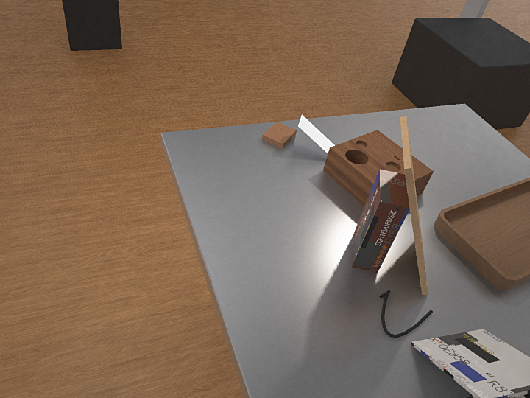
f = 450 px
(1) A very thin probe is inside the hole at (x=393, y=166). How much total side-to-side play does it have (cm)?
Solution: 2.7
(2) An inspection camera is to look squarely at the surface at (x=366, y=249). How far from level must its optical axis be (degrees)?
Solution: 0
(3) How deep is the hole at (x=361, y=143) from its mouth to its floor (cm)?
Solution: 0.6
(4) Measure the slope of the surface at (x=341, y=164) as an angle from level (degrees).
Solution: 90
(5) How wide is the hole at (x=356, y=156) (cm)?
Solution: 4.3
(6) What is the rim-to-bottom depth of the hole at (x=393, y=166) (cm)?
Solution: 0.6
